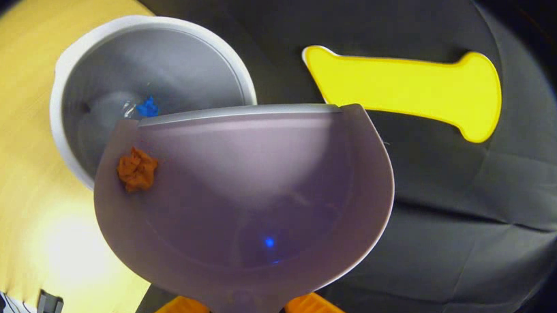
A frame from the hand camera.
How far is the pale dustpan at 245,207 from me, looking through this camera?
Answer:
171mm.
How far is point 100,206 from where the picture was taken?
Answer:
106mm.
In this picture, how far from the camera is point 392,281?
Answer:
423mm.
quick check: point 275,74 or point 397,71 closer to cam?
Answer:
Point 397,71.
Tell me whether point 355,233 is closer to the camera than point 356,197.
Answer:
Yep.
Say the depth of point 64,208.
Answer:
219mm.
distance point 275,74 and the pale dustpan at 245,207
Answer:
298mm.
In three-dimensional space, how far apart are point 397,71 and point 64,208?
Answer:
558mm.
